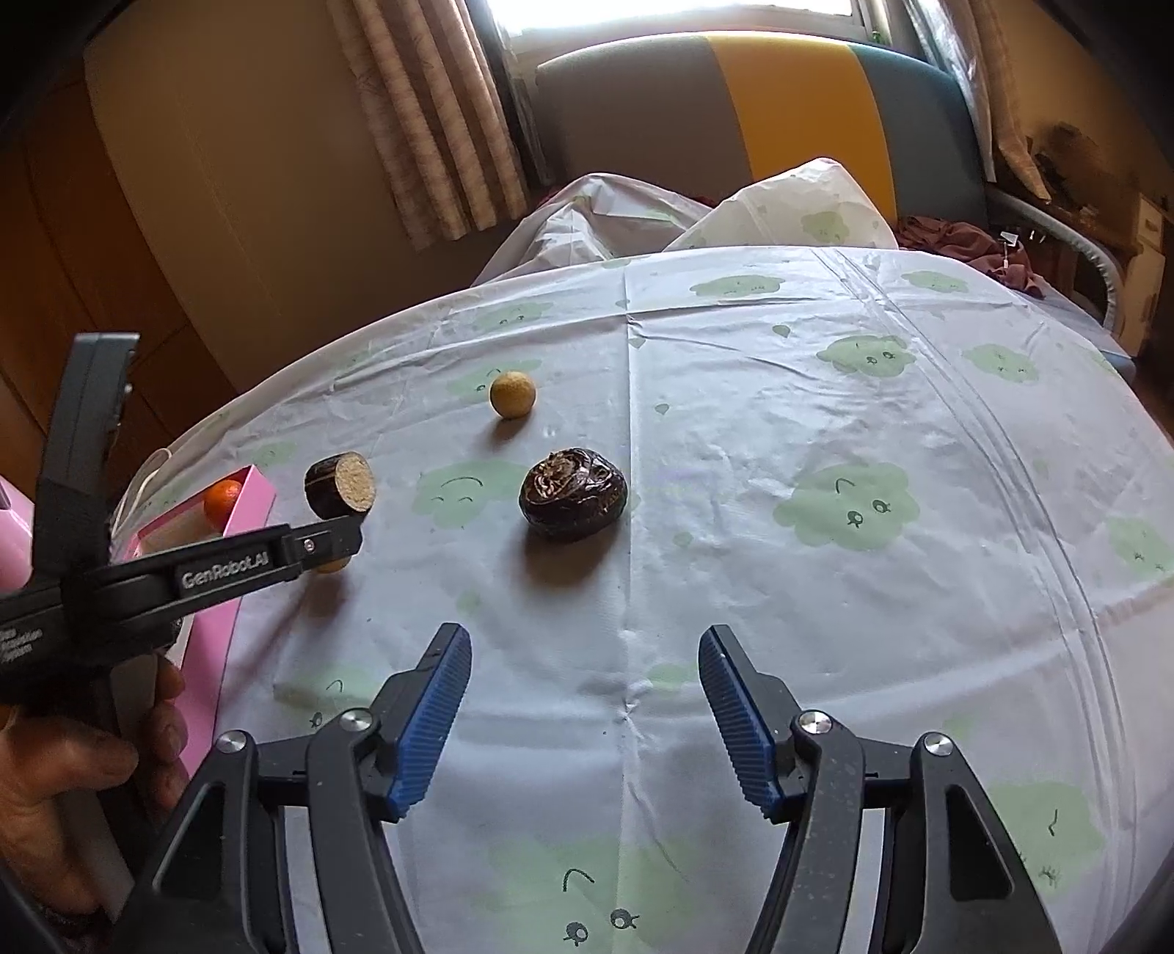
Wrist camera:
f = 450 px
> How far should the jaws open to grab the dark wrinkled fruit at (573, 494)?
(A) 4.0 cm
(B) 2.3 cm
(A) 4.0 cm
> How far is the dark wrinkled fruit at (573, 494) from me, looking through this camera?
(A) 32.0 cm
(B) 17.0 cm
(B) 17.0 cm
